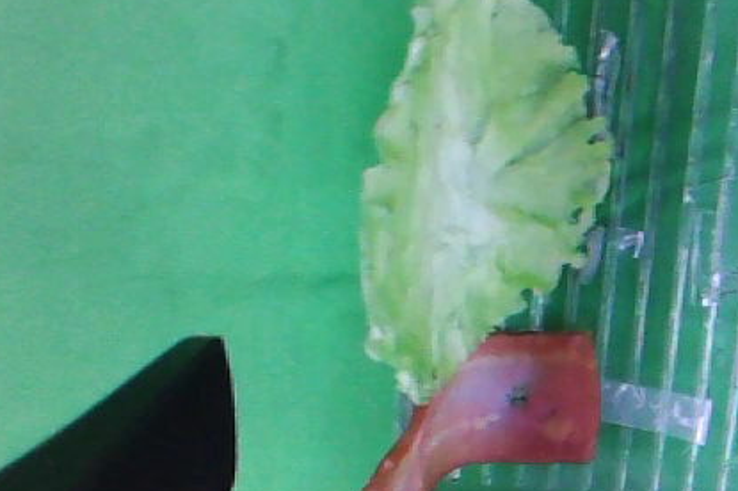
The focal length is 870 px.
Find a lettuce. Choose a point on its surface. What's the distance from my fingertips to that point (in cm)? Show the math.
Where the fingertips would meet: pixel (486, 394), depth ≈ 12.1 cm
Lettuce: pixel (488, 180), depth ≈ 25.0 cm
Forward = object depth - fingertip depth = 25.0 - 12.1 = 12.9 cm
Right of the fingertips ≈ 0.0 cm
Down from the fingertips ≈ -2.7 cm
Straight-line distance = sqrt(forward^2 + right^2 + down^2) = sqrt(12.9^2 + 0.0^2 + (-2.7)^2) = 13.2 cm
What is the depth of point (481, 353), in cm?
27.7
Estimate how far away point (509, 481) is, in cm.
29.1
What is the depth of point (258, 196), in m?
0.269
